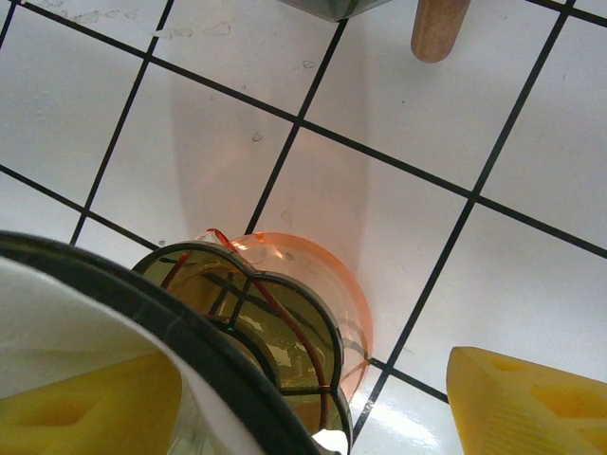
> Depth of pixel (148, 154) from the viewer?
21.9 cm
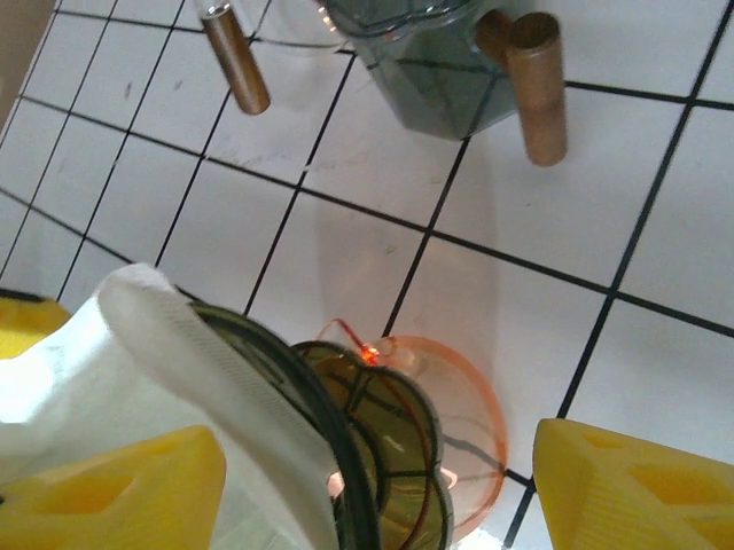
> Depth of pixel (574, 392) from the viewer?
21.5 cm
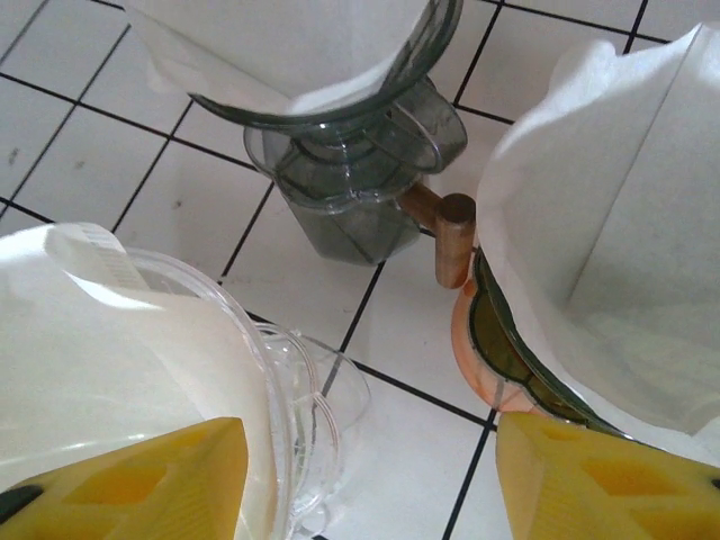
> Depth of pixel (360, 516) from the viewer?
25.8 cm
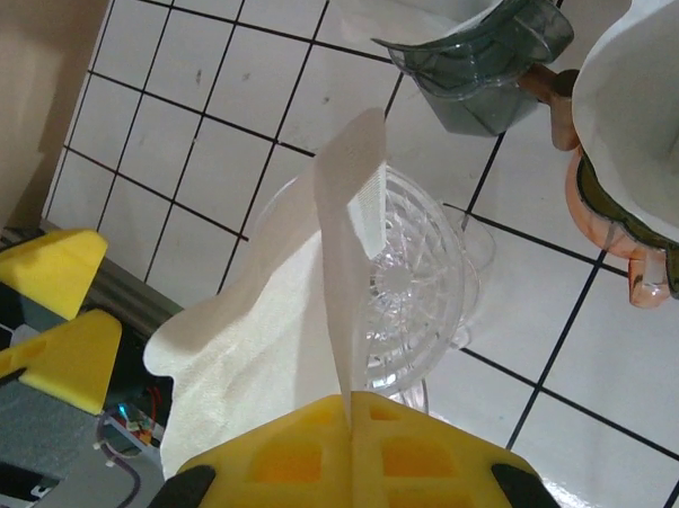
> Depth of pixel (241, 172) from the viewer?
45.0 cm
